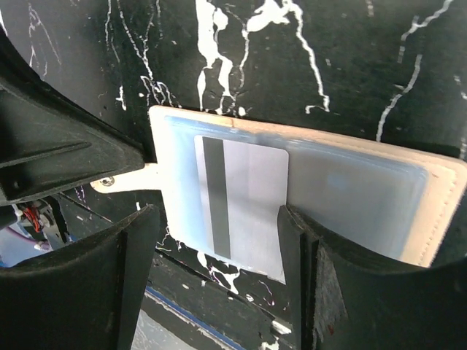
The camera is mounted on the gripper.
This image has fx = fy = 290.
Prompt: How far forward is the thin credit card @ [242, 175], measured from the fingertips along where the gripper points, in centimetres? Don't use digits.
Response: Two centimetres.

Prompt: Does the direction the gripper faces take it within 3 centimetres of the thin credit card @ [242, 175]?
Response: Yes.

